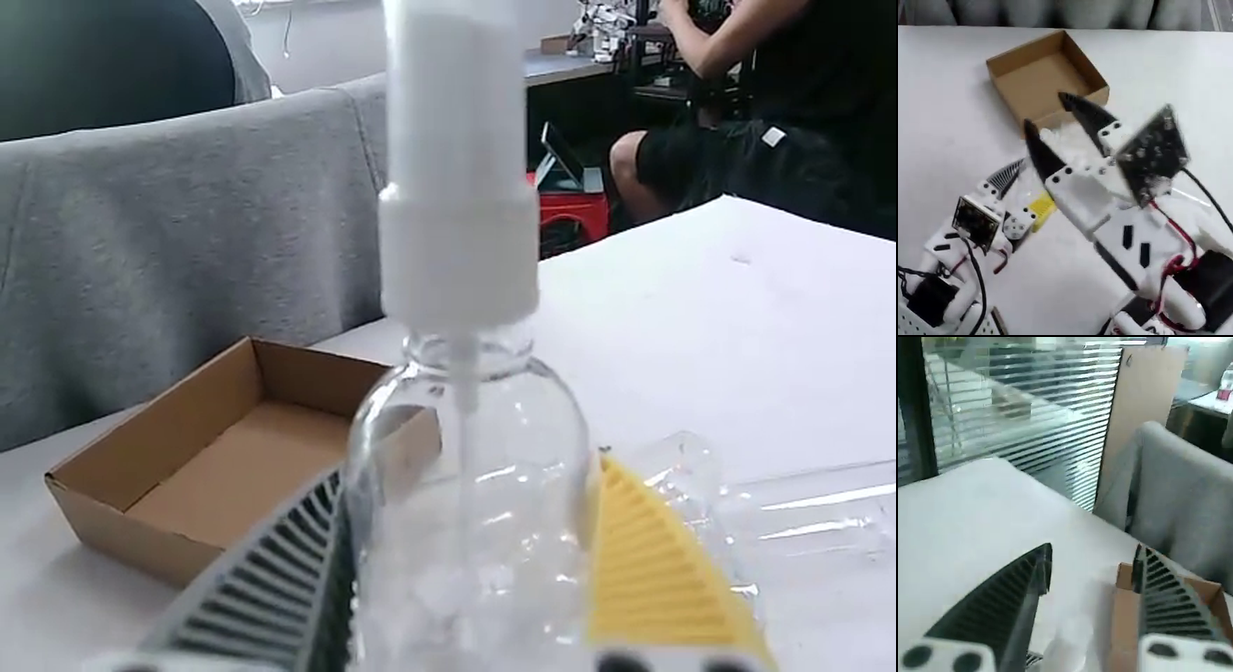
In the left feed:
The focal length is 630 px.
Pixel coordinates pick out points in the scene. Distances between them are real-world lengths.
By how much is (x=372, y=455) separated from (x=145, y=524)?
244 millimetres

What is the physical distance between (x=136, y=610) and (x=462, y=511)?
27.3 centimetres

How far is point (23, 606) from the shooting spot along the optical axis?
0.335m

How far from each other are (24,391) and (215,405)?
14.1 cm

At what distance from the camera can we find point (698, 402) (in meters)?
0.410

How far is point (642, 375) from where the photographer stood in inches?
17.32

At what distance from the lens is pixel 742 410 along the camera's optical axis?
40.0 centimetres

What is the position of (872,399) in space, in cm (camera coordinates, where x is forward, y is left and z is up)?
(39.9, -26.6, -3.8)

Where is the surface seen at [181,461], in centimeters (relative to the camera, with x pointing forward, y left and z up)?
(42.9, 18.1, -8.2)

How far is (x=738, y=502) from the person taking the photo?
1.128ft

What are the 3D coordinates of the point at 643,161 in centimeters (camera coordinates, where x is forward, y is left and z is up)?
(112.3, -34.3, 31.5)

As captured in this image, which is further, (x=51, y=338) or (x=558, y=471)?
(x=51, y=338)

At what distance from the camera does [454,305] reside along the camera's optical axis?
0.118m

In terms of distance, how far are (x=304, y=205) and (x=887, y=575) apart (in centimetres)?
43.1

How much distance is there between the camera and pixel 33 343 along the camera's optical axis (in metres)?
0.446

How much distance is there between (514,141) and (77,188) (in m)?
0.398

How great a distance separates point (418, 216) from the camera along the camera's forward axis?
0.115m

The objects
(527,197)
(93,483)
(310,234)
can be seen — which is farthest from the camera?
(310,234)

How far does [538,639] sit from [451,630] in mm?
19

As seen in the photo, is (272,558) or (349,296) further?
(349,296)

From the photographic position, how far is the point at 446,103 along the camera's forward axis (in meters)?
0.109

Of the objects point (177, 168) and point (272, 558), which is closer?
point (272, 558)

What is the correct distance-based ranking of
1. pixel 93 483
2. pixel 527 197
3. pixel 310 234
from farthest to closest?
pixel 310 234
pixel 93 483
pixel 527 197
